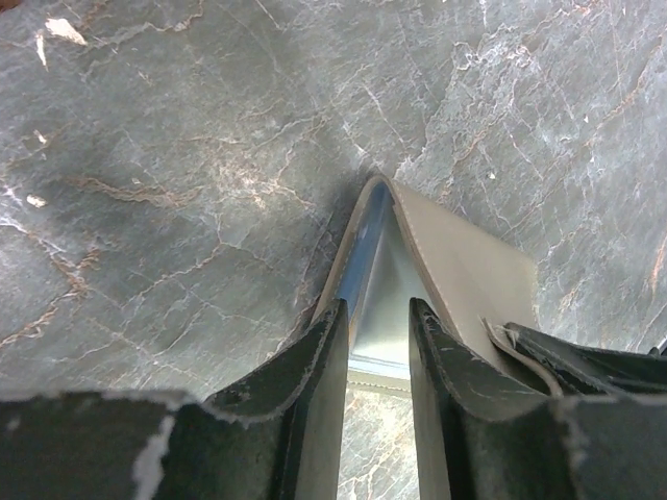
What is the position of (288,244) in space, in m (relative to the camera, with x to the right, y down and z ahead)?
(-0.015, -0.002, 0.158)

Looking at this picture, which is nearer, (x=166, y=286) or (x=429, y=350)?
(x=429, y=350)

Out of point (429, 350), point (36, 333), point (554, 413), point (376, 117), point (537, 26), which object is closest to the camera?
point (554, 413)

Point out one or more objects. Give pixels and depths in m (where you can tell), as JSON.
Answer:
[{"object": "card holder", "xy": [466, 271]}, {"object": "marbled grey tabletop", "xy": [143, 208], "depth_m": 0.134}]

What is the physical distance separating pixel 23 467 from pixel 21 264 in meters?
0.107

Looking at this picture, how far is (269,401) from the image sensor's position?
0.238 ft

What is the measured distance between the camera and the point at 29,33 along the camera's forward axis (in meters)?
0.113

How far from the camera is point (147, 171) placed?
0.131 metres

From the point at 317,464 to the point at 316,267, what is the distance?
0.087 m

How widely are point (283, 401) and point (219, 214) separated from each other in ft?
0.276

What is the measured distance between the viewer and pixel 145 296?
0.460ft

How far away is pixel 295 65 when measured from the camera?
0.143 m

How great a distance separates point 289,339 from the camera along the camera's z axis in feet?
0.551

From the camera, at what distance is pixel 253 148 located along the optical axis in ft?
0.472

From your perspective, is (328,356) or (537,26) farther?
(537,26)

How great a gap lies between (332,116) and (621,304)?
254 mm

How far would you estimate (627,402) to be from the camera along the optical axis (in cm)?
3.2

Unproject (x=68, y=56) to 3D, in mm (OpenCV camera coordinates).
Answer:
(-64, -47, 117)
